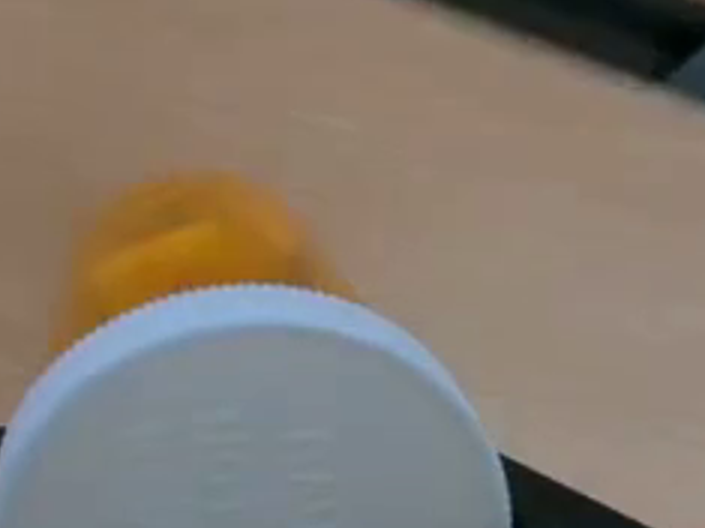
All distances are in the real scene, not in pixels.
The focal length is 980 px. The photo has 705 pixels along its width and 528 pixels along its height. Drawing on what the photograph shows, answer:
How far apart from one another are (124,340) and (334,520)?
0.022 m

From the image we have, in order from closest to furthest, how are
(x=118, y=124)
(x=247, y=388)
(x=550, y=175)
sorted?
(x=247, y=388) → (x=118, y=124) → (x=550, y=175)

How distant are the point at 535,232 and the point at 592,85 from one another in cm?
2.8

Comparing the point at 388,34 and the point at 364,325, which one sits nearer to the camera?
the point at 364,325

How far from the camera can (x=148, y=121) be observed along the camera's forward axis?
0.537 ft

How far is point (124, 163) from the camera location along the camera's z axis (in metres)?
0.163

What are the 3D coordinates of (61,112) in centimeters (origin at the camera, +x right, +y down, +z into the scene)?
(-4.9, -2.6, 15.9)

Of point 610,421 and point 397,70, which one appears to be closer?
point 397,70

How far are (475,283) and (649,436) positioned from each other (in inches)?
1.88

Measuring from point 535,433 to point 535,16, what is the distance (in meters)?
0.082

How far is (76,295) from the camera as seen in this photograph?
0.429 feet

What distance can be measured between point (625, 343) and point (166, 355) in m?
0.140

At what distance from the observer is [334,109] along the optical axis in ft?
0.568

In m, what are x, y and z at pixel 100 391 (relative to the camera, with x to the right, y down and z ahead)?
(-0.019, 0.010, 0.072)

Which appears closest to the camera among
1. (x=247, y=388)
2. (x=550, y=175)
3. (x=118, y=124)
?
(x=247, y=388)

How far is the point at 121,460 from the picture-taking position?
7.3 cm

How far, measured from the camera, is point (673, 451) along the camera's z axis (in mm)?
203

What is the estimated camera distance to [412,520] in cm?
8.1

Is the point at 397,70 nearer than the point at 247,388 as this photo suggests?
No

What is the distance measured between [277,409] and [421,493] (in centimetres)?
1.4

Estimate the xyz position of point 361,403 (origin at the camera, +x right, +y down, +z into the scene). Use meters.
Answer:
(0.000, 0.011, 0.077)

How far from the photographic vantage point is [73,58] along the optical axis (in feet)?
0.520

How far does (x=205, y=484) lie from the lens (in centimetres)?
7.5
